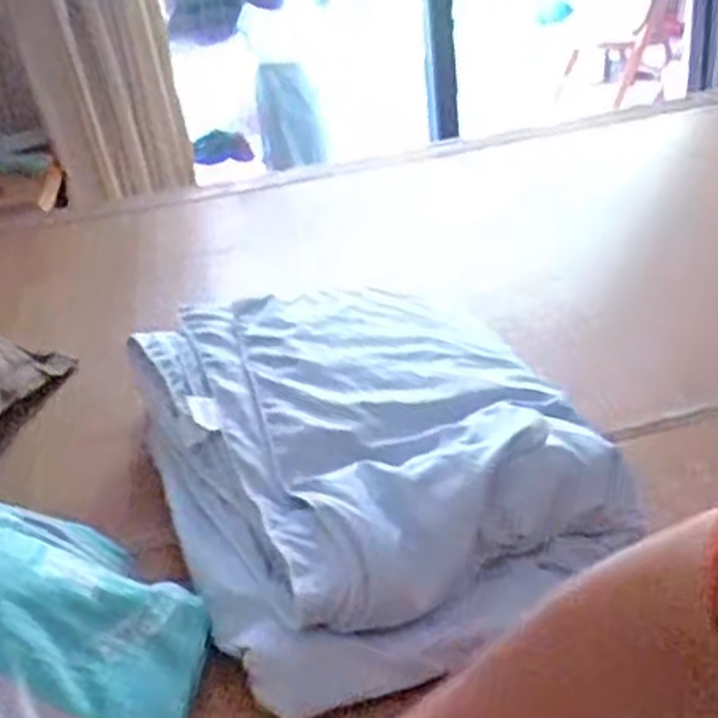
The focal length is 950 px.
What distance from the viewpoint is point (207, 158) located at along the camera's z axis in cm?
233.2

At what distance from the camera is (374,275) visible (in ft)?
6.370

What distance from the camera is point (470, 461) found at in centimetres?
72.8

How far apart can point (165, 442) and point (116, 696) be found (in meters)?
0.298

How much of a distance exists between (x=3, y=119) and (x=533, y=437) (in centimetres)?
140.4

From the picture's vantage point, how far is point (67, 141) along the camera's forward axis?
181.4cm

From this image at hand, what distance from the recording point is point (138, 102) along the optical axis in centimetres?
187.4

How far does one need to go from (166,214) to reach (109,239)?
0.371ft

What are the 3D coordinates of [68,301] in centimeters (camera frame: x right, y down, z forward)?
(-50.9, -10.1, 166.5)

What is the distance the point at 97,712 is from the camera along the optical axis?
64.0 cm

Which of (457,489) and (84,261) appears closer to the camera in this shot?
(457,489)

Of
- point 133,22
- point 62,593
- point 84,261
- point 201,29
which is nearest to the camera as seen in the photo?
point 62,593

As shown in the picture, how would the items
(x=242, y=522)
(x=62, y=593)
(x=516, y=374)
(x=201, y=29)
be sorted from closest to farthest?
(x=62, y=593) < (x=242, y=522) < (x=516, y=374) < (x=201, y=29)

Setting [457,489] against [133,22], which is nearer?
[457,489]

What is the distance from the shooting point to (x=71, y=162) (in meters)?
1.826

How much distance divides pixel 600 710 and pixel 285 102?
2.130 metres

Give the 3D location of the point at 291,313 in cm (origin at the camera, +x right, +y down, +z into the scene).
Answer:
(-6.8, -4.6, 96.3)

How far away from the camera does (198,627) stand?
2.348 ft

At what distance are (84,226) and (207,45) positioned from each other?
0.786m

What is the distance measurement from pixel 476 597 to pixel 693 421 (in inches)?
14.30

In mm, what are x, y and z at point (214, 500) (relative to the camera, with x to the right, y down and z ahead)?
(-124, 121, 817)

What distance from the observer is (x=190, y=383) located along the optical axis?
36.41 inches

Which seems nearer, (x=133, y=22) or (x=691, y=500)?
(x=691, y=500)
